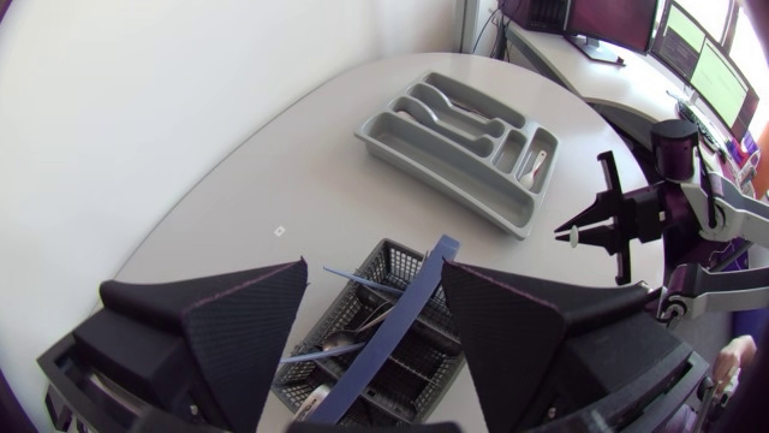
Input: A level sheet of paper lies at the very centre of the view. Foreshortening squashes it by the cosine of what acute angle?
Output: 29°
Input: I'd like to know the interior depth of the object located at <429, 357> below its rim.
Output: 4.1 in
